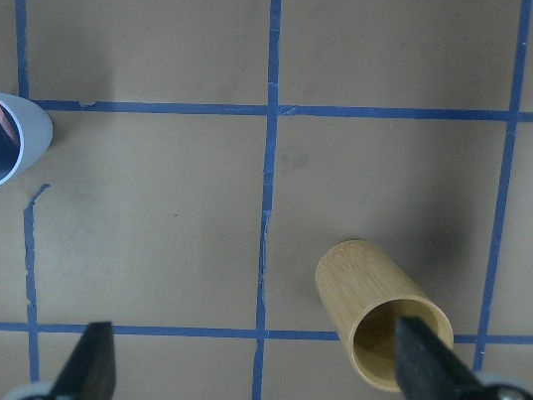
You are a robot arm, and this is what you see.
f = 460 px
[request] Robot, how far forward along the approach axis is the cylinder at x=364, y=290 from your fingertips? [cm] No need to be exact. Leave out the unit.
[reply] 21
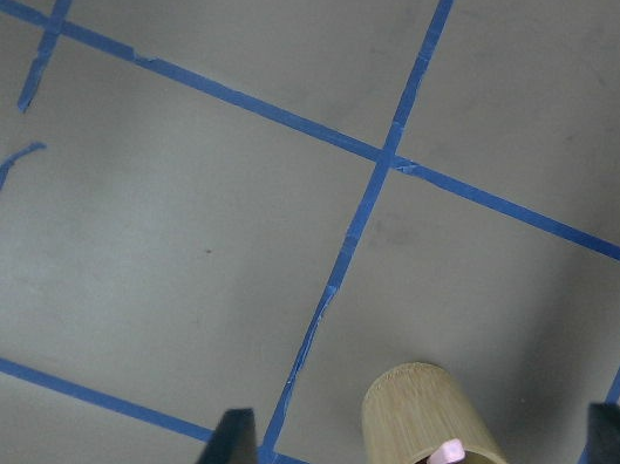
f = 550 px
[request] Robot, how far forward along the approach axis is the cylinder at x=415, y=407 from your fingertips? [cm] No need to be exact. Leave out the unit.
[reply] 17
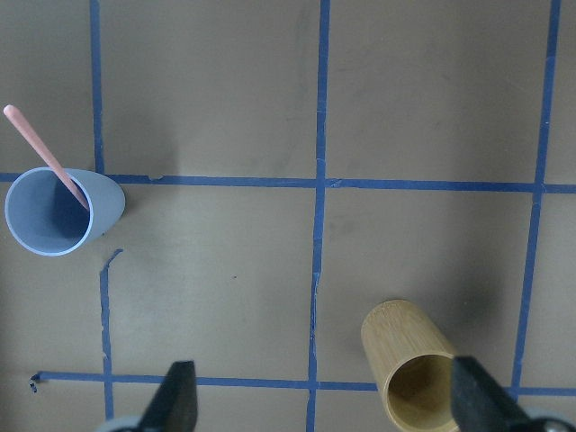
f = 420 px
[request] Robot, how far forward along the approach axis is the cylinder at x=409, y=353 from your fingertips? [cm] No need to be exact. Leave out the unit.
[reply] 19
